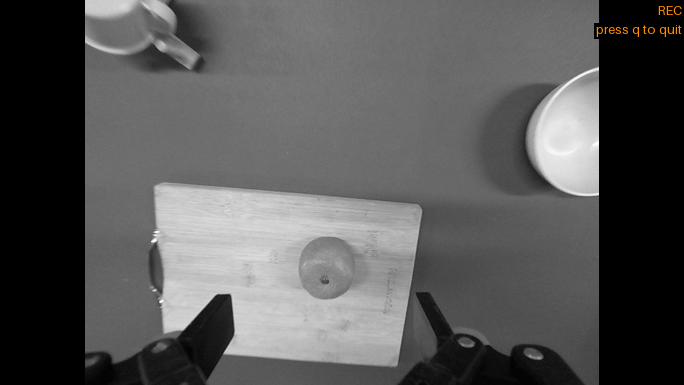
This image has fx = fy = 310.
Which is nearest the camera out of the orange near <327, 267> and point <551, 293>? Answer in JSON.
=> {"answer": "orange near <327, 267>"}
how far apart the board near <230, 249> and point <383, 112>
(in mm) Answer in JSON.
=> {"answer_mm": 258}
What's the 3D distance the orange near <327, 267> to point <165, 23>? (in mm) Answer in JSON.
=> {"answer_mm": 295}
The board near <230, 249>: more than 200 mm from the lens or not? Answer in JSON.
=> {"answer": true}
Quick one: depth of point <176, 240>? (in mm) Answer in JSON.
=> {"answer_mm": 398}
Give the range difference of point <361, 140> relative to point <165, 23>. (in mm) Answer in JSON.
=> {"answer_mm": 81}
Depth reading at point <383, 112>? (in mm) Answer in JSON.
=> {"answer_mm": 371}
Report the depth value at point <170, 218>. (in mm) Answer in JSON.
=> {"answer_mm": 390}
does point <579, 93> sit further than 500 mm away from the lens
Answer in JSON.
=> {"answer": false}
